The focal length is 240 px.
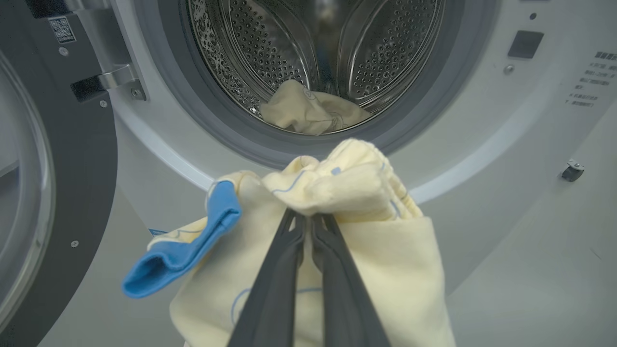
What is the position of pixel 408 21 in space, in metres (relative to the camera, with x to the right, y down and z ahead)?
(0.215, -0.314, 0.499)

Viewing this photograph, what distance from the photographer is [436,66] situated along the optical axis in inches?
8.79

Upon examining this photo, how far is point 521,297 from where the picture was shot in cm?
47.7

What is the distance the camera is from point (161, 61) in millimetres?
245

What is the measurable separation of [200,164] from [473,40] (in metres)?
0.337

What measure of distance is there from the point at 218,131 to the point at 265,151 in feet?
0.209

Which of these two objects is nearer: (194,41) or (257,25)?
(194,41)

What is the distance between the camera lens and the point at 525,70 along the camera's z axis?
0.676ft

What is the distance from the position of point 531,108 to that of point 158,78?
1.253 ft

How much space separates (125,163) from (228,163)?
0.146 meters

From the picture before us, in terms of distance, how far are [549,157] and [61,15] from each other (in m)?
0.474

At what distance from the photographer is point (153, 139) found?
11.93 inches

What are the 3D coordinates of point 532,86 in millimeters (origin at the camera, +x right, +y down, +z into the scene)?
(206, -75, 208)

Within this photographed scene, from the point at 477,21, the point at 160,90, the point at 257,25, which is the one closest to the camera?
the point at 477,21

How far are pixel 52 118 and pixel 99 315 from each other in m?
0.453

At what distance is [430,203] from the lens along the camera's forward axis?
0.293 m

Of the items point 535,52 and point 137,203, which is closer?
point 535,52

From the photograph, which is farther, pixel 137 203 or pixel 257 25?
pixel 257 25

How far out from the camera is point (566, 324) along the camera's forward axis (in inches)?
17.03

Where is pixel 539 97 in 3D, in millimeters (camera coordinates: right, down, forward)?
(211, -65, 207)

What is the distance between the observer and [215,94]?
322 mm

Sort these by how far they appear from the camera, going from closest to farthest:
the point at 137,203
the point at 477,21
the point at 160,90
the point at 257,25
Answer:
1. the point at 477,21
2. the point at 160,90
3. the point at 137,203
4. the point at 257,25

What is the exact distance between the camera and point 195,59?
297mm
